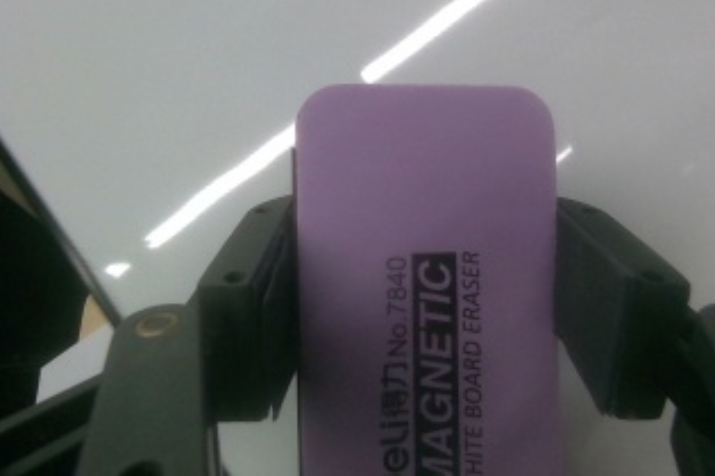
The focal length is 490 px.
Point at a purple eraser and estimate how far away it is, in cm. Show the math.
Pixel: (425, 166)
Edges: (299, 283), (551, 278)
Apparent size = √((551 - 299)² + (283 - 278)²) = 252 px
Physical size ≈ 4.5 cm
Distance = focal length × physical size / apparent size = 490 × 4.5 / 252 = 8.8 cm
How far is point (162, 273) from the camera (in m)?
0.122
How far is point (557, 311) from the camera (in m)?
0.087
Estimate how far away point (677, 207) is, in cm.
12.3
